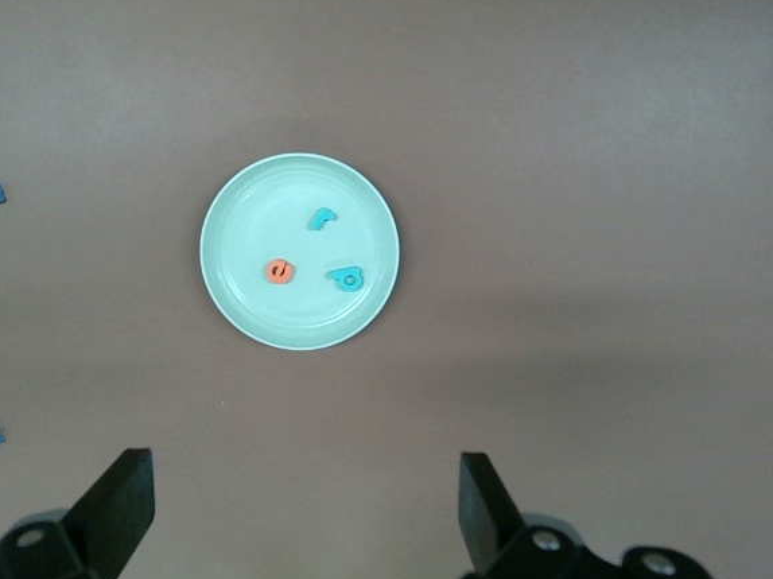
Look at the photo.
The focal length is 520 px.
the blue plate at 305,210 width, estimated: 19.9 centimeters
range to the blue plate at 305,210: 53.4 centimeters
